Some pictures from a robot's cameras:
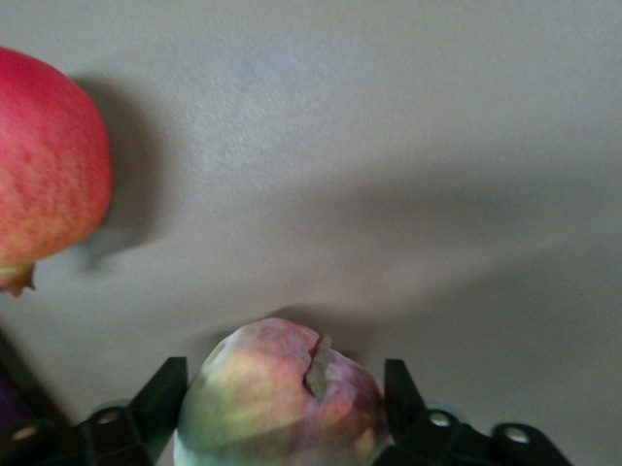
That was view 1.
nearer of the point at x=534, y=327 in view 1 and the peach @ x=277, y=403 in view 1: The peach @ x=277, y=403 in view 1
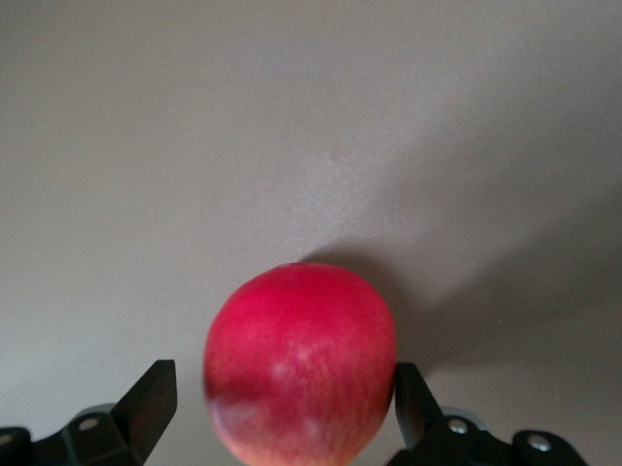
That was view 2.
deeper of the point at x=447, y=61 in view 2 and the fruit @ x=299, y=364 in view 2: The point at x=447, y=61 in view 2
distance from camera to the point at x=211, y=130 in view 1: 0.160 m
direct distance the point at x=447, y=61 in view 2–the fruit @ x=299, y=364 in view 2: 0.130 m
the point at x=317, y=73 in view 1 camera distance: 0.153 m
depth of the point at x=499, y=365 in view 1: 0.168 m
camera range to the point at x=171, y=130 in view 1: 0.161 m
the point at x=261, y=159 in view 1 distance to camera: 0.160 m
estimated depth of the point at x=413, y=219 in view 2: 0.164 m
